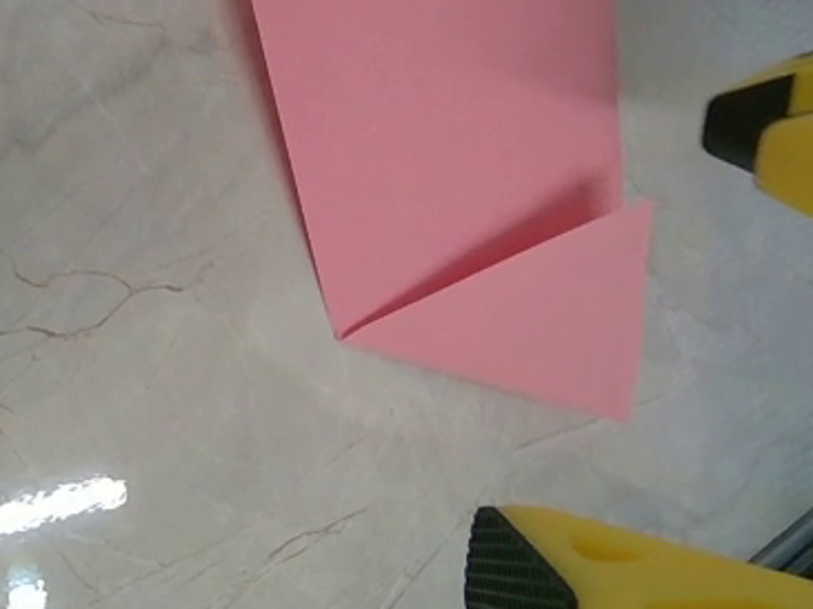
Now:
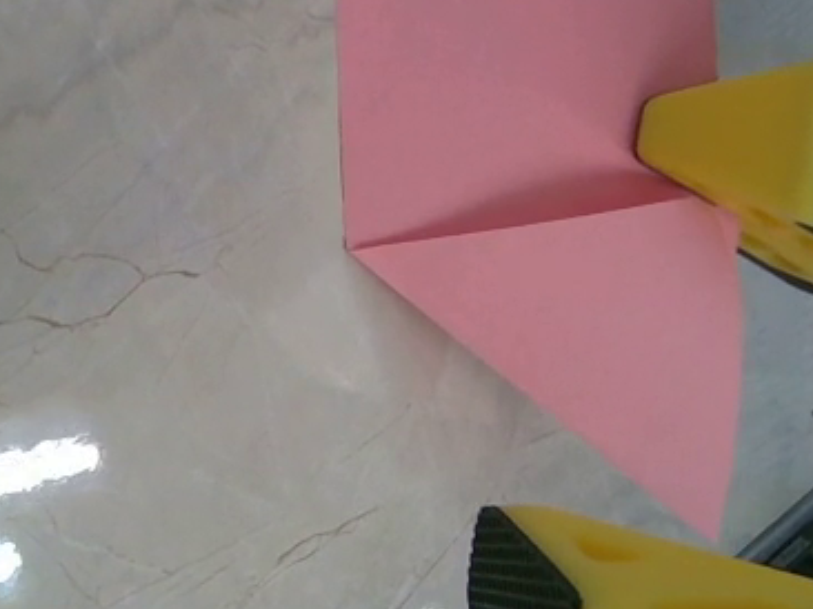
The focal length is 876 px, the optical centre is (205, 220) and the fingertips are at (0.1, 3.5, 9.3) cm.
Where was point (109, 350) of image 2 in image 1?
[102, 357]
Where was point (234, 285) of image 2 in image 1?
[216, 298]
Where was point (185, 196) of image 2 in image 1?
[168, 218]
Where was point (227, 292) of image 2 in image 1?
[210, 305]
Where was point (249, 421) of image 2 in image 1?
[236, 424]
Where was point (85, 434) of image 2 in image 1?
[82, 436]
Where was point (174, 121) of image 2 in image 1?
[155, 151]
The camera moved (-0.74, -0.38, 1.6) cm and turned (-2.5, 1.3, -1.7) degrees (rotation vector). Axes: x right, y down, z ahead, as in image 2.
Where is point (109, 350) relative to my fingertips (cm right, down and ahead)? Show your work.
Same point in image 1: (102, 357)
Lens distortion: small
Without the rotation = (102, 357) rotated by (2.5, -1.3, 1.7) degrees = (79, 315)
Parallax in y = 315 - 350 = -35 px
Pixels from centre = 315 - 220 = 95 px
Depth = (focal length * move down - pixels from centre * move ahead) / parallax = (876 * (-0.38) - 95 * 1.6) / (-35) = (-332.88 - 152) / (-35) = -484.88 / (-35) = 13.9 cm
Right of the camera = (x - centre x) * depth / focal length = (109 - 205) * 13.9 / 876 = -1.5 cm
Down from the camera = (y - centre y) * depth / focal length = (350 - 220) * 13.9 / 876 = 2.1 cm
Offset = (right, down, depth) - fingertips = (-1.5, 2.1, 13.9) - (0.1, 3.5, 9.3) = (-1.6, -1.4, 4.6) cm
Between the fingers? no
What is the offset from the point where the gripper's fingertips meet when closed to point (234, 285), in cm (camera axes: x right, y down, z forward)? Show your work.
Same point in image 1: (216, 298)
Lens distortion: small
Without the rotation = (216, 298) rotated by (2.5, -1.3, 1.7) degrees = (194, 260)
Parallax in x = 194 - 234 = -40 px
Pixels from centre = 194 - 205 = -11 px
Depth = (focal length * move right - pixels from centre * move ahead) / parallax = (876 * (-0.74) - (-11) * 1.6) / (-40) = (-648.24 - (-17.6)) / (-40) = -630.64 / (-40) = 15.8 cm
Right of the camera = (x - centre x) * depth / focal length = (234 - 205) * 15.8 / 876 = 0.5 cm
Down from the camera = (y - centre y) * depth / focal length = (285 - 220) * 15.8 / 876 = 1.2 cm
Offset = (right, down, depth) - fingertips = (0.5, 1.2, 15.8) - (0.1, 3.5, 9.3) = (0.4, -2.3, 6.5) cm
Between the fingers? no
